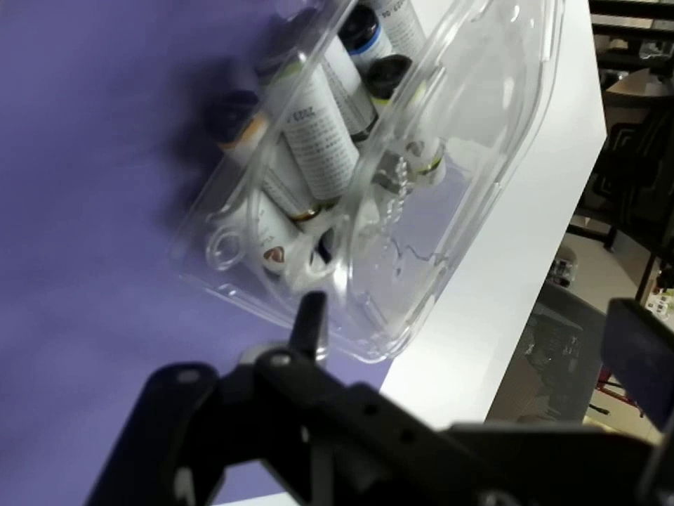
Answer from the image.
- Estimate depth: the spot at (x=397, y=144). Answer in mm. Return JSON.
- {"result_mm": 236}
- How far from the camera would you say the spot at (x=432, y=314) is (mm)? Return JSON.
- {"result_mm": 448}
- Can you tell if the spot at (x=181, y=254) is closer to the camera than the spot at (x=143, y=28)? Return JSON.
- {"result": false}
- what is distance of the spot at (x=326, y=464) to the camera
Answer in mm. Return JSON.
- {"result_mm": 96}
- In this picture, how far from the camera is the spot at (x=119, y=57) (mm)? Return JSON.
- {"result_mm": 179}
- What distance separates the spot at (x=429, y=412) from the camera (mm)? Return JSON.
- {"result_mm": 524}
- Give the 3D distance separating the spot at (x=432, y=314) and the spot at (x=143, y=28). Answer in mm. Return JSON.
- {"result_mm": 333}
